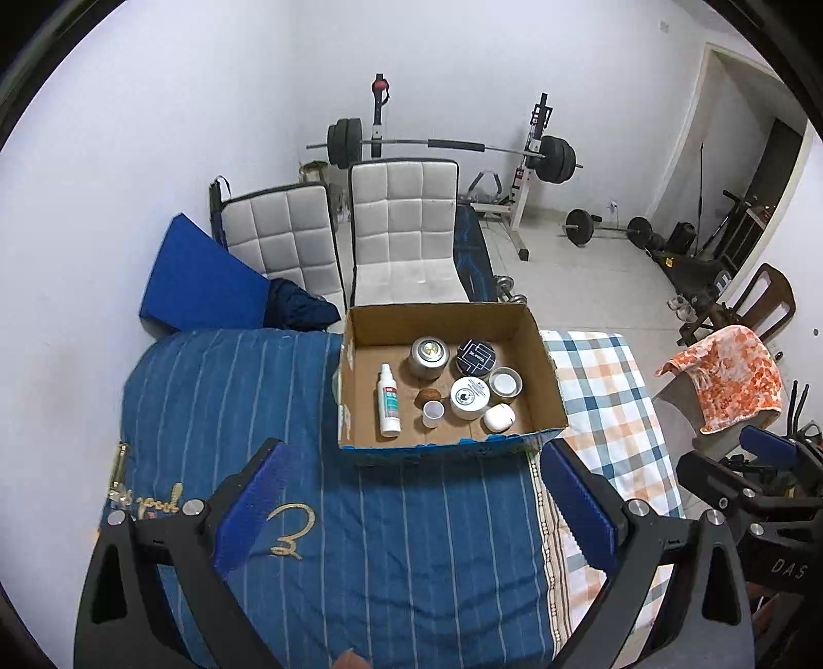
**Question:** Is the small white cup sitting left or right of the blue cushion located at (201, 278) in the photo?
**Answer:** Right

**Question:** Horizontally in the photo, is the path from the blue cushion located at (201, 278) to the lidded pot located at (504, 384) to the right or to the left?
**Answer:** Right

**Question:** From the camera's view, to reach the silver tin located at (428, 355), which way must the blue cushion located at (201, 278) travel horizontally?
**Answer:** Right

**Question:** To put the blue cushion located at (201, 278) where the white jar is, should it go right or left in the photo?
**Answer:** Right

**Question:** Locate the white earbud case located at (498, 418) first; is the blue cushion located at (201, 278) on its left or right side in the image?
**Answer:** Left

